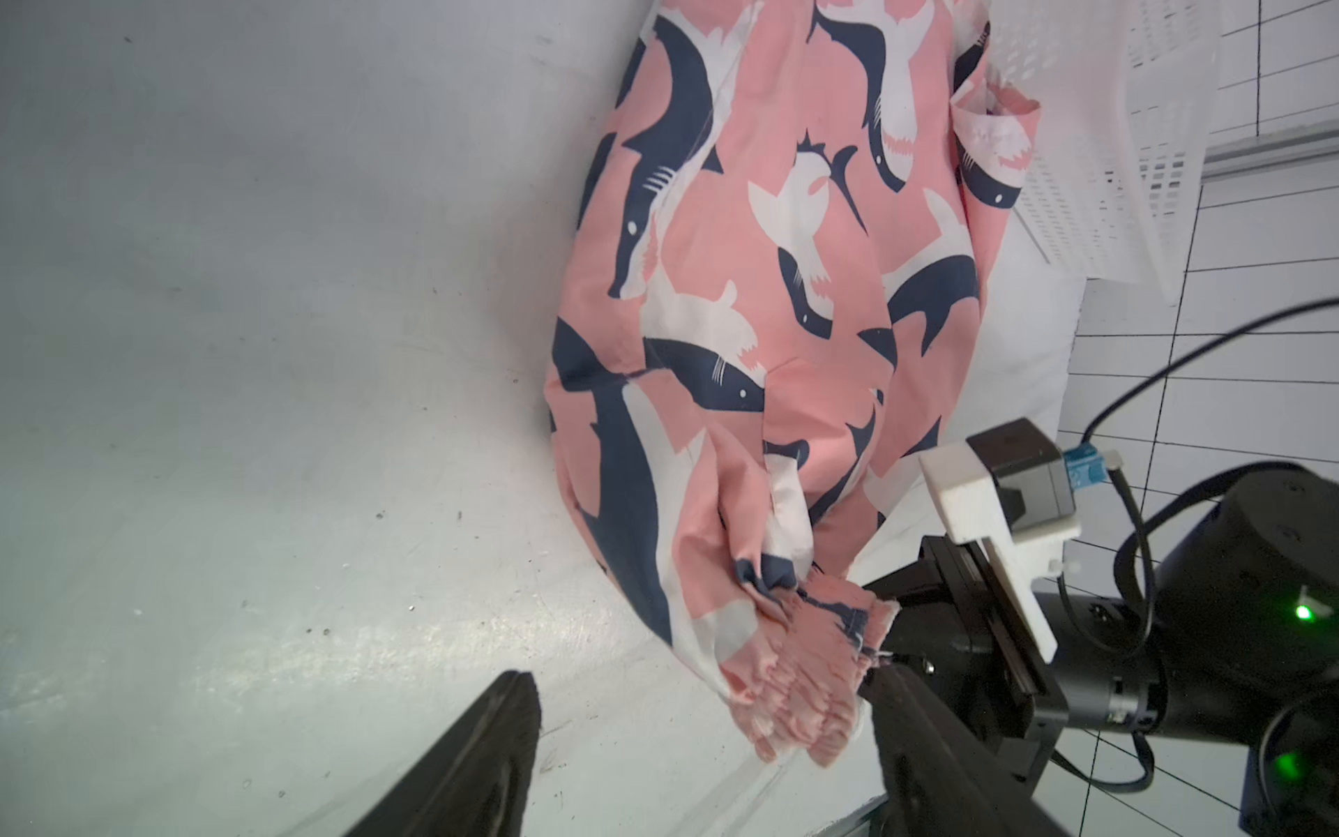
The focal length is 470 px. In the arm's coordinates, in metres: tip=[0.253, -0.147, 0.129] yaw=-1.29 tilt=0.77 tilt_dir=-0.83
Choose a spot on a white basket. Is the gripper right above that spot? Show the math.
White basket: pixel (1113, 62)
Going straight down, the gripper lands at: (484, 521)
Error right in the image ≈ 0.335 m
Error up in the image ≈ 0.215 m
Image right, in the arm's axes = (cos(yaw), sin(yaw)) = (cos(-1.29), sin(-1.29)) = (0.277, -0.961)
Image up, in the arm's axes = (-sin(yaw), cos(yaw)) = (0.961, 0.277)
Move = error right × image right + error up × image up = 0.335 × (0.277, -0.961) + 0.215 × (0.961, 0.277) = (0.299, -0.262) m
Target = tip + move = (0.253, -0.147) + (0.299, -0.262) = (0.552, -0.409) m
Distance to move = √(0.299² + (-0.262)²) = 0.398 m
Lined up (within 0.02 m)? 0.398 ≥ 0.02, so no
